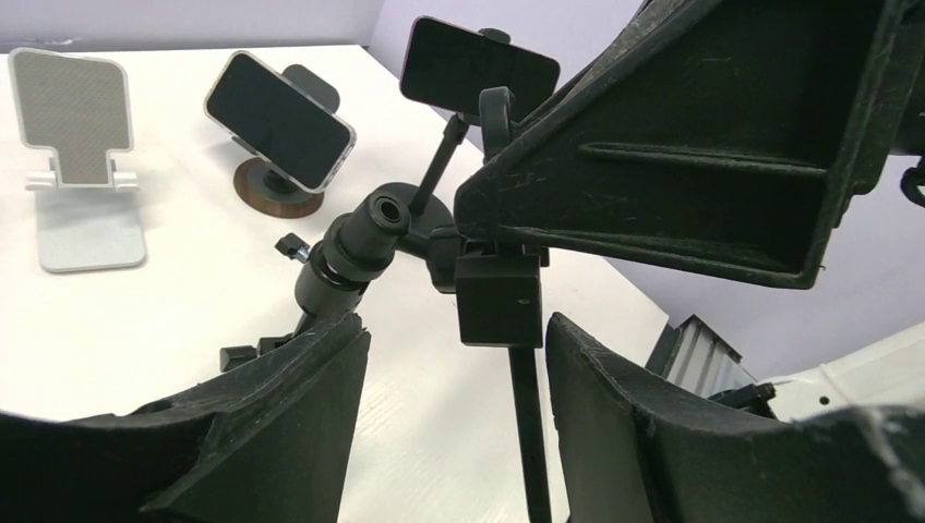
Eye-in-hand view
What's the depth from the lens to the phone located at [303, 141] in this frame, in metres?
0.446
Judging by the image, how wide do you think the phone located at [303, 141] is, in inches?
2.8
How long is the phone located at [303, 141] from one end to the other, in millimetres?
147
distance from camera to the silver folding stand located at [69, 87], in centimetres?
33.8
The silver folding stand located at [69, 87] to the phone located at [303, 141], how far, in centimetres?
17.1
